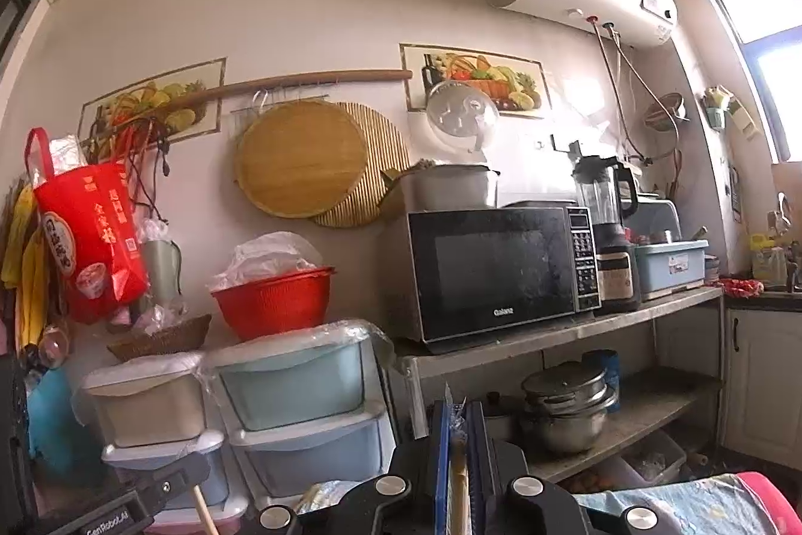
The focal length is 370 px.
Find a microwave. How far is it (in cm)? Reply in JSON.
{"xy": [468, 272], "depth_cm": 73.8}
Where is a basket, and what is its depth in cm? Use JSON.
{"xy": [274, 305], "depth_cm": 64.3}
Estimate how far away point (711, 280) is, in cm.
116.3
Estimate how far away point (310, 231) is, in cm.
93.7
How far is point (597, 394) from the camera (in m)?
0.866
